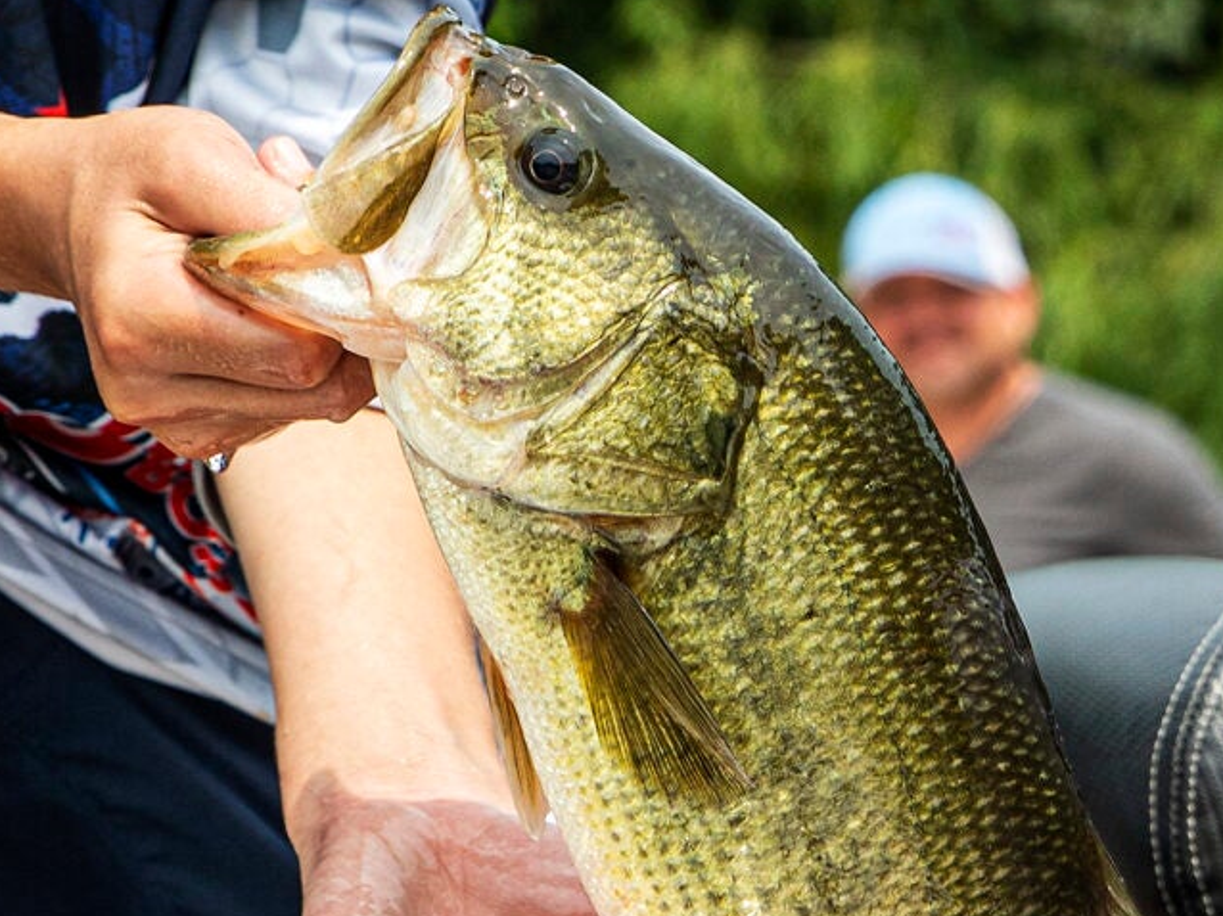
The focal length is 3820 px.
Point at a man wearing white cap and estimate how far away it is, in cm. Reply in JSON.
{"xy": [1026, 407], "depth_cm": 391.9}
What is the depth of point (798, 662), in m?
1.672
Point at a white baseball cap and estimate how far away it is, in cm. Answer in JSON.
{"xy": [932, 234], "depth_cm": 402.7}
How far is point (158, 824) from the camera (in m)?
2.107
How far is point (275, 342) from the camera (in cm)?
168.7
